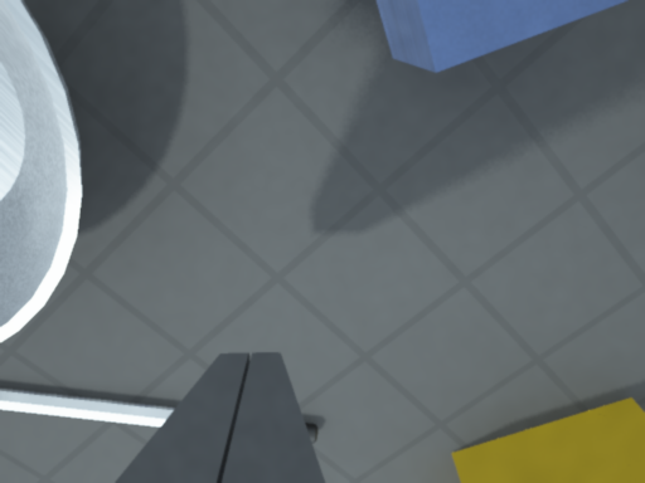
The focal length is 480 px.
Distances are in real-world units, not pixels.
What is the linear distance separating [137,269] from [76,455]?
0.091 m

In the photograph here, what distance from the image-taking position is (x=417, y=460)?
7.70 inches

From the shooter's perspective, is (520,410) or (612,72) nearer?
(612,72)

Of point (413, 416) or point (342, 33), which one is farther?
point (413, 416)

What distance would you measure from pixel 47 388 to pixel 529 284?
0.581 feet

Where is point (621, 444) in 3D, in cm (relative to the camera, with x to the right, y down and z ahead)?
(10.5, 7.1, 16.9)

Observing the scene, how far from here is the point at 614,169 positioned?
0.486 ft

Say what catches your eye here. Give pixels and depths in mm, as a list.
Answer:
- pencil [95, 409]: 175 mm

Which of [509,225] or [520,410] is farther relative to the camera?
[520,410]

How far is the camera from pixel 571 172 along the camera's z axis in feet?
0.486

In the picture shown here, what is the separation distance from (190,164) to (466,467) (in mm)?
151

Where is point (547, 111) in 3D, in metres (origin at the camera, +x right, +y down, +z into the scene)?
(0.066, -0.038, 0.141)

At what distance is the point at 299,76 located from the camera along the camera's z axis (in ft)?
0.445

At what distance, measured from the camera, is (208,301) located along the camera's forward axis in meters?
0.164

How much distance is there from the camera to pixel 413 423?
0.615ft

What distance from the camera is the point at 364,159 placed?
14.5 cm

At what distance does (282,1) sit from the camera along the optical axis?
12.8 centimetres

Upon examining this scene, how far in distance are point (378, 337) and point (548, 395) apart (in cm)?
7.1
